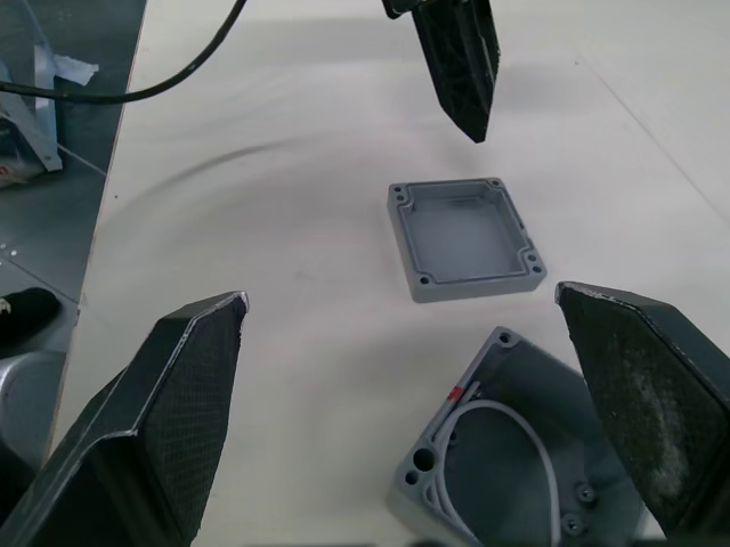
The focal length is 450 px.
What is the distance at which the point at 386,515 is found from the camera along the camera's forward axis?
0.544ft

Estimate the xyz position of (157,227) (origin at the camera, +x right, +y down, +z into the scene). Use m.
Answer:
(-0.113, -0.023, 0.241)

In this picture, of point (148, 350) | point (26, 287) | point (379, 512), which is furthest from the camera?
point (26, 287)

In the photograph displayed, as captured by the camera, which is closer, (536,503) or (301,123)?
(536,503)

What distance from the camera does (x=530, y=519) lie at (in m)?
0.171

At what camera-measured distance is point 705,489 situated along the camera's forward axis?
0.200 ft

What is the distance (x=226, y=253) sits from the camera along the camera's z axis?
23.3cm

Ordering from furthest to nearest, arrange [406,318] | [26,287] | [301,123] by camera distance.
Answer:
[26,287] → [301,123] → [406,318]

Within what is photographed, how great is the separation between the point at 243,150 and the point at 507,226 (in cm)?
16.7

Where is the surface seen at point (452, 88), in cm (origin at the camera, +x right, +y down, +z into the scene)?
(4.2, -8.8, 21.5)

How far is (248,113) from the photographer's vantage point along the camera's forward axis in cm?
30.2

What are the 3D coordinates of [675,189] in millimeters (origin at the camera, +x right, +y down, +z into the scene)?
(205, -53, 292)

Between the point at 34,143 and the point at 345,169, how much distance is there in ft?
3.640

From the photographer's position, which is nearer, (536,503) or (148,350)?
(148,350)

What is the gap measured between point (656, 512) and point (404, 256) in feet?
0.570

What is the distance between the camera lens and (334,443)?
7.03 inches

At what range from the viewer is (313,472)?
0.172 meters

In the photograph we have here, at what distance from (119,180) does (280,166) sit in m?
0.094

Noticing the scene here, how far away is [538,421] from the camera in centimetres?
18.6

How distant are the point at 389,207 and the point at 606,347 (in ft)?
0.592

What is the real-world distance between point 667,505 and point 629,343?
2.5 centimetres

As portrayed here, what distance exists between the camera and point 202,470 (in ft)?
0.242

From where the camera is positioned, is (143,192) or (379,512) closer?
(379,512)
